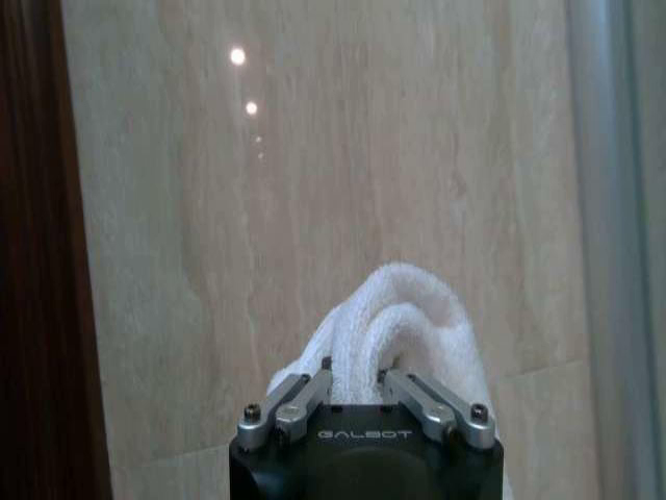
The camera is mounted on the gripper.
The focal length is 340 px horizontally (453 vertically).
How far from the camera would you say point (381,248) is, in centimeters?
31.4
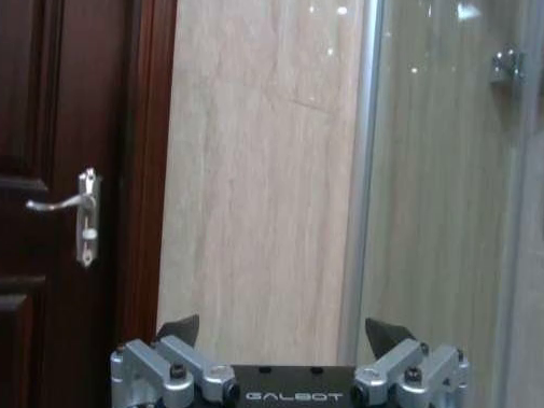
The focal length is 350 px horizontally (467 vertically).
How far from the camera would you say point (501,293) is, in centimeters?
63.8
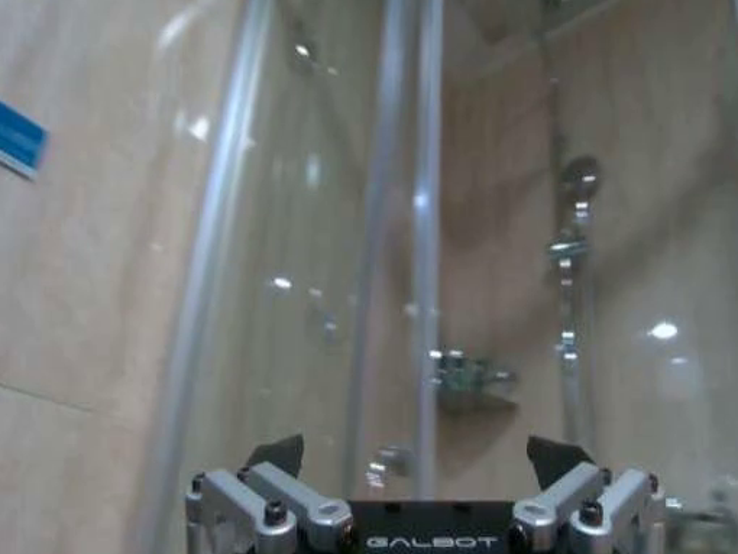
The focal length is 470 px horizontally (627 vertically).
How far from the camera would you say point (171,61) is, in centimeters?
87.7
